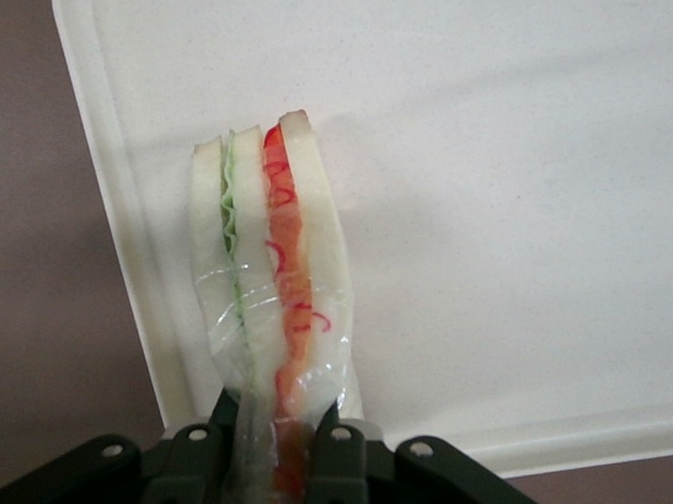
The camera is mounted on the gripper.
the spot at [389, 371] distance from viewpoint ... 23 cm.
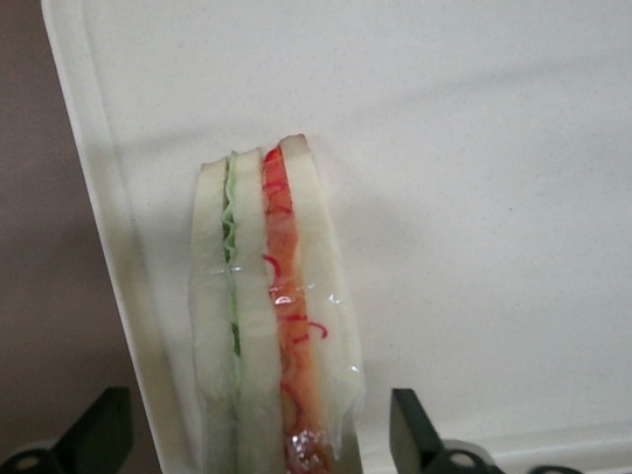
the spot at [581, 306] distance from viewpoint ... 21 cm.
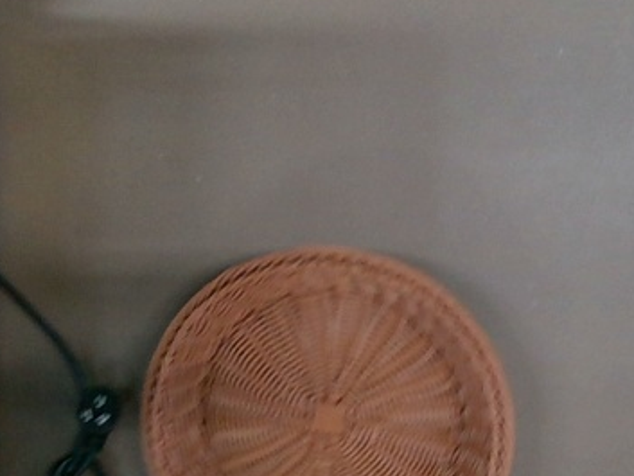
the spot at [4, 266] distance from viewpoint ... 62 cm.
